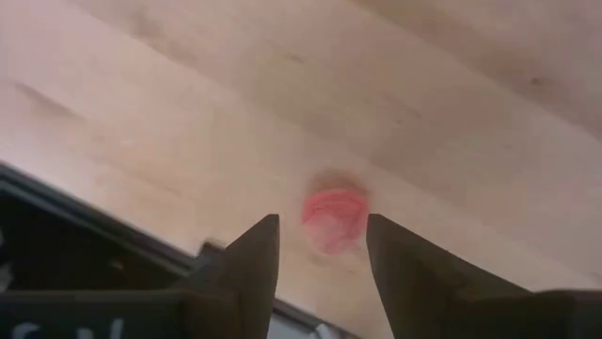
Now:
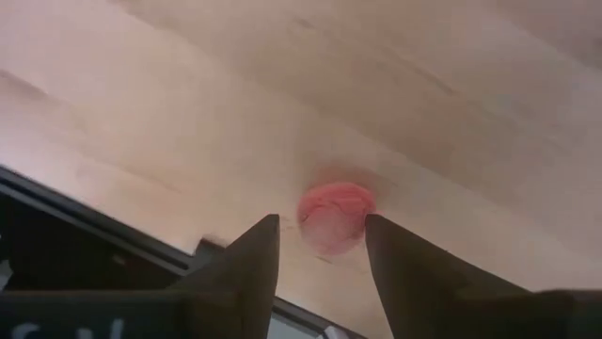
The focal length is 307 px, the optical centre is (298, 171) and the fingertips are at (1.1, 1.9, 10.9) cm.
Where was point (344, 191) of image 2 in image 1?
[339, 197]
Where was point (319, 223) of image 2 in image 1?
[314, 225]
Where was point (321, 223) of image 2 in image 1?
[316, 225]
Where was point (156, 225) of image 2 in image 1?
[162, 229]
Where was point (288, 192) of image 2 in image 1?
[287, 198]
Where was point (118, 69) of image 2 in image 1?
[136, 91]
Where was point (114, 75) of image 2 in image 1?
[132, 96]
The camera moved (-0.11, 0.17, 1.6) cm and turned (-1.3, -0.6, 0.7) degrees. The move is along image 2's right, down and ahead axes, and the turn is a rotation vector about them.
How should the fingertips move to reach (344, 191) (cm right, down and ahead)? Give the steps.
In image 1: (339, 197)
Lens distortion: small
Corrected for the turn = (339, 197) rotated by (1.3, 0.6, -0.7) degrees = (342, 190)
Shift in x = 342 − 344 = -2 px, too small to triangulate
Depth ≈ 11.8 cm
Right of the camera = (x − centre x) × depth ÷ focal length = (344 − 298) × 11.8 ÷ 307 = 1.8 cm
Down from the camera = (y − centre y) × depth ÷ focal length = (191 − 171) × 11.8 ÷ 307 = 0.8 cm
Offset = (right, down, depth) − fingertips = (1.8, 0.8, 11.8) − (1.1, 1.9, 10.9) = (0.7, -1.1, 0.9) cm
Between the fingers? maybe
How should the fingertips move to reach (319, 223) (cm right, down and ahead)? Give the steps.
In image 1: (314, 225)
Lens distortion: small
Corrected for the turn = (314, 225) rotated by (1.3, 0.6, -0.7) degrees = (318, 218)
Shift in y = 218 − 223 = -5 px, too small to triangulate
Depth ≈ 12.0 cm
Right of the camera = (x − centre x) × depth ÷ focal length = (319 − 298) × 12.0 ÷ 307 = 0.8 cm
Down from the camera = (y − centre y) × depth ÷ focal length = (223 − 171) × 12.0 ÷ 307 = 2.0 cm
Offset = (right, down, depth) − fingertips = (0.8, 2.0, 12.0) − (1.1, 1.9, 10.9) = (-0.3, 0.1, 1.1) cm
Between the fingers? maybe
